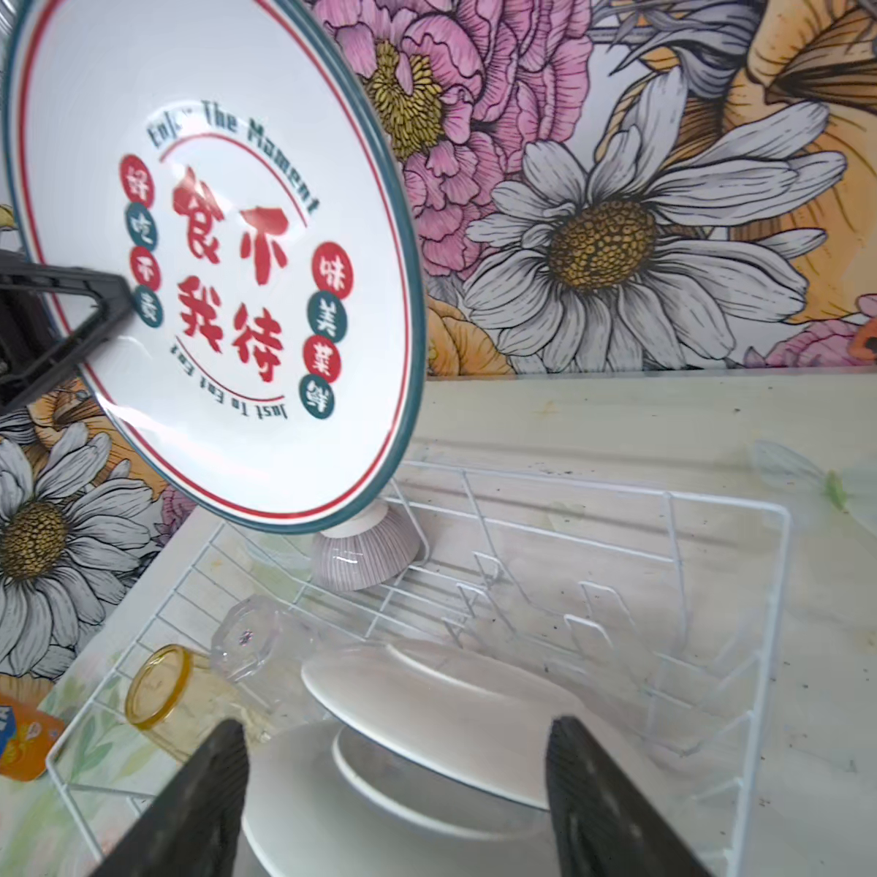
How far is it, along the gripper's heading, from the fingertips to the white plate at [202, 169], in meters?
0.142 m from the fingertips.
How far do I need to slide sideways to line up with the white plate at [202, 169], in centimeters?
Probably 6.7 cm left.
